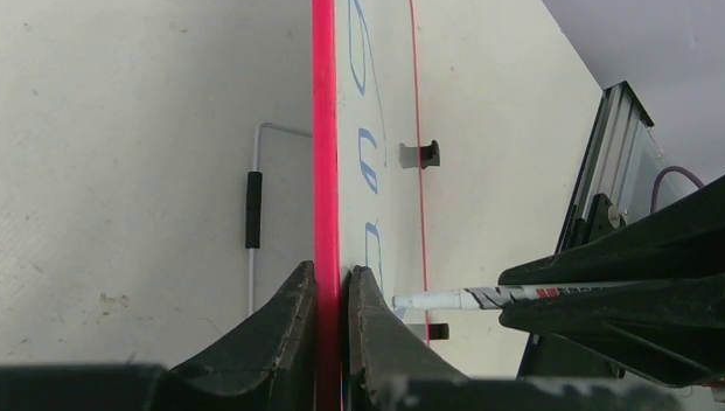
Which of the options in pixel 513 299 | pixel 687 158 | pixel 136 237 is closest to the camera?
pixel 513 299

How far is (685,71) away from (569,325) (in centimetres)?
66.2

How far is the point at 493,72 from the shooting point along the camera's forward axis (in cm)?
55.8

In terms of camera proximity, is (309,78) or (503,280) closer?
(503,280)

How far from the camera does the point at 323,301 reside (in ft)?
0.40

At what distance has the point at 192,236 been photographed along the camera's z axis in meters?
0.32

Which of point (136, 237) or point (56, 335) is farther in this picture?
point (136, 237)

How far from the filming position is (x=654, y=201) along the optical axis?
752 mm

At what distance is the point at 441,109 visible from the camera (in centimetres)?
49.4

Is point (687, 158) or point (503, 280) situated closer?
point (503, 280)

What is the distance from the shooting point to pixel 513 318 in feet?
0.68

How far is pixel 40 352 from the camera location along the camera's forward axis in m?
0.26

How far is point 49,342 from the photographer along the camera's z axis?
0.26 m

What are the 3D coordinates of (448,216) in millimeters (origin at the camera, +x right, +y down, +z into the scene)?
(81, 10, 474)

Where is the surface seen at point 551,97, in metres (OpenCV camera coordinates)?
(0.232, -0.132, 0.624)

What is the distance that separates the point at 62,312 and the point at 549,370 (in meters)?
0.45

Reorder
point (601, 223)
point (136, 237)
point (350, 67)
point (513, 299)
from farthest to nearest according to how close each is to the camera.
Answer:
point (601, 223)
point (136, 237)
point (513, 299)
point (350, 67)

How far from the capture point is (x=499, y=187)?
529mm

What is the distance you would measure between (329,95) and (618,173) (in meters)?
0.67

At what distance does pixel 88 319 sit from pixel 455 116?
36.9 centimetres

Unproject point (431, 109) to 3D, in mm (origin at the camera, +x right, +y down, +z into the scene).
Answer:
(66, -91, 485)

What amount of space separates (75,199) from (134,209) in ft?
0.11

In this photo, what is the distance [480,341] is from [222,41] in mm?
340
